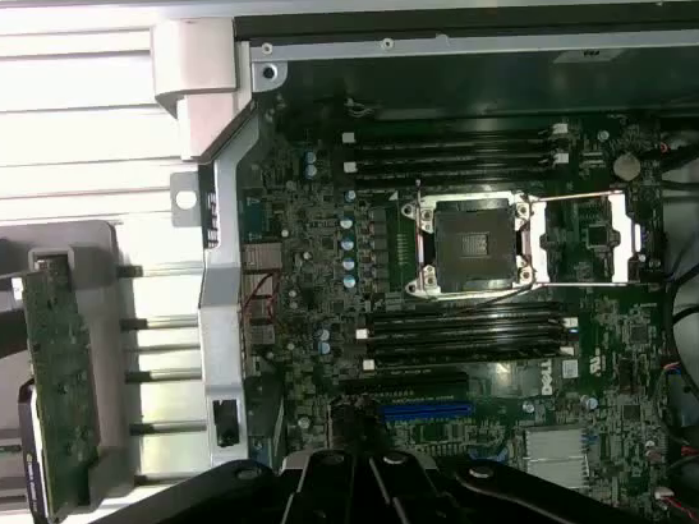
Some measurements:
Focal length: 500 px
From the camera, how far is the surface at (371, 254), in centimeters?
36.0 centimeters
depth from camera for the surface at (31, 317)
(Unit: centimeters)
28.4 centimeters
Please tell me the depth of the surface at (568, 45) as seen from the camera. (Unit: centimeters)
21.5 centimeters
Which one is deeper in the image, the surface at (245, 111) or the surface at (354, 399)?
the surface at (354, 399)
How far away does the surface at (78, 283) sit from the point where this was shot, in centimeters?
32.9 centimeters
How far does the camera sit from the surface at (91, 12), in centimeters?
36.3 centimeters
